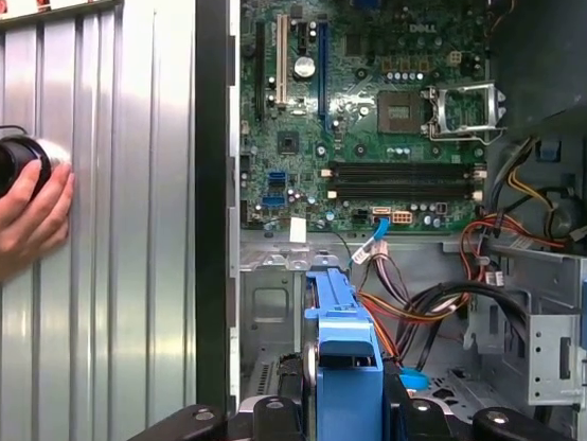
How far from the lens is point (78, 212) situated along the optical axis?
0.433 meters

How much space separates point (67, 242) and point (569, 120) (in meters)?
0.474

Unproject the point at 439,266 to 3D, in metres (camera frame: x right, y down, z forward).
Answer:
(0.148, 0.047, 0.420)

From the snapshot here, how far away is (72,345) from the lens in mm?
436

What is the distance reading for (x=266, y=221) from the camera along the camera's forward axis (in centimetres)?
40.8

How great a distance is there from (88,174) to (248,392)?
0.887 feet

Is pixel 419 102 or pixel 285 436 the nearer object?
pixel 285 436

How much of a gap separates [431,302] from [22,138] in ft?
1.365

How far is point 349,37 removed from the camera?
0.407 meters

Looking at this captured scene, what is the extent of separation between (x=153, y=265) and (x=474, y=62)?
379mm

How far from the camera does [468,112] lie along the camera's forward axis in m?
0.401

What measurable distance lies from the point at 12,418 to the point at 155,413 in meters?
0.146

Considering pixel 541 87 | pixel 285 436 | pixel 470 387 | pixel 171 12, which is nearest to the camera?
pixel 285 436

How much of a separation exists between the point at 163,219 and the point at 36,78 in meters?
0.195

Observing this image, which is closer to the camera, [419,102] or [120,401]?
[419,102]

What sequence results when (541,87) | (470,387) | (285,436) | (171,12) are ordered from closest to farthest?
1. (285,436)
2. (541,87)
3. (470,387)
4. (171,12)

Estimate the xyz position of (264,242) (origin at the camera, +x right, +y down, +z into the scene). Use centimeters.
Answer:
(-2.9, 2.2, 41.8)

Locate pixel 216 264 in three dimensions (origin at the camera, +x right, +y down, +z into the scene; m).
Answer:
(-0.047, 0.027, 0.258)

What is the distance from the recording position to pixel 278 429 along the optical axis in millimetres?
96

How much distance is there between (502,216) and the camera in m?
0.373

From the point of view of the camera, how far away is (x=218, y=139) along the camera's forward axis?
0.843ft

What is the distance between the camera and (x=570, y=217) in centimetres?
41.4
